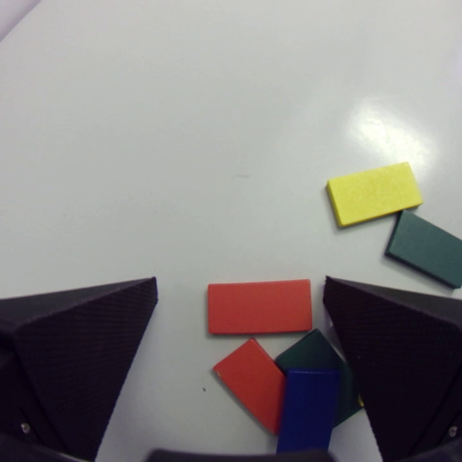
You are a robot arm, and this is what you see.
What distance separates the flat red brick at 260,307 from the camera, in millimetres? 112 millimetres
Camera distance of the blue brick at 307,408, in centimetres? 9.1 centimetres
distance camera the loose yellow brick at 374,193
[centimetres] 11.6 centimetres
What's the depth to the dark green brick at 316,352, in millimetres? 104 millimetres
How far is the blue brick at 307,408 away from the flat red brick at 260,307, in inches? 1.8 inches
